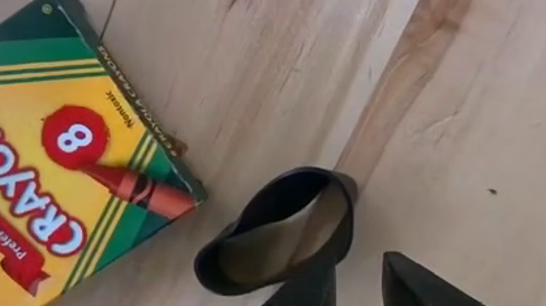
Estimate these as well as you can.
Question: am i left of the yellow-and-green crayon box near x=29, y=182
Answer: Nope.

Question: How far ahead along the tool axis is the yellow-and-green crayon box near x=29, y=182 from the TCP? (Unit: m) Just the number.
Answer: 0.015

